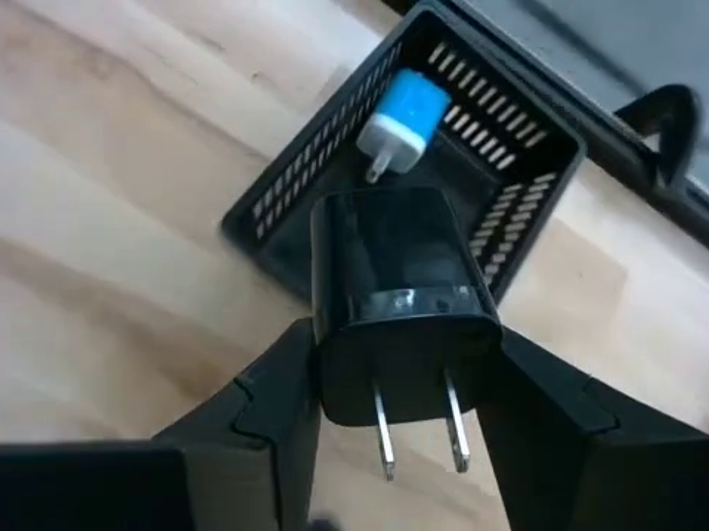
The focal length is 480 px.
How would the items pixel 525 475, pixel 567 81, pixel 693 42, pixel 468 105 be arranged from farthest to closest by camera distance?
pixel 693 42, pixel 567 81, pixel 468 105, pixel 525 475

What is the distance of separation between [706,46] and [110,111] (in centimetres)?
184.8

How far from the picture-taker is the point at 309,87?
0.872 ft

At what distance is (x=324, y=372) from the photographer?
0.085 meters

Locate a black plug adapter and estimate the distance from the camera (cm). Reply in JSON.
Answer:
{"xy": [393, 280], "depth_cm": 8.4}

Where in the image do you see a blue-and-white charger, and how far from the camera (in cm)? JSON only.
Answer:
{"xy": [401, 115], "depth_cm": 23.6}

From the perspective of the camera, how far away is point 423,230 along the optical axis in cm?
9.4

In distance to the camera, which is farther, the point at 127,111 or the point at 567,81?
the point at 567,81

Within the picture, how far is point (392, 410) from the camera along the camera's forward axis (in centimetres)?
9.4

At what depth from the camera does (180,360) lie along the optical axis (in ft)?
0.724

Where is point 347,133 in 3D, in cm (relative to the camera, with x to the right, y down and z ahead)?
(-0.3, -6.7, 24.4)

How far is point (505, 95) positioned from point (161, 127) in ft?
0.569

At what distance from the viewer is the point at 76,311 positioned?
0.698 feet

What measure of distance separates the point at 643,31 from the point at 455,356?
1.718 meters

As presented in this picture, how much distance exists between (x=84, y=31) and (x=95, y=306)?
0.137 meters

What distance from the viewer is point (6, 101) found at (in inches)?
8.71

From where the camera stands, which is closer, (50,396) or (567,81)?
(50,396)

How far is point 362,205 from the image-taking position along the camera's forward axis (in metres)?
0.099

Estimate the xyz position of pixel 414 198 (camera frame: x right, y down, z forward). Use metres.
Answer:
(0.013, -0.014, 0.101)
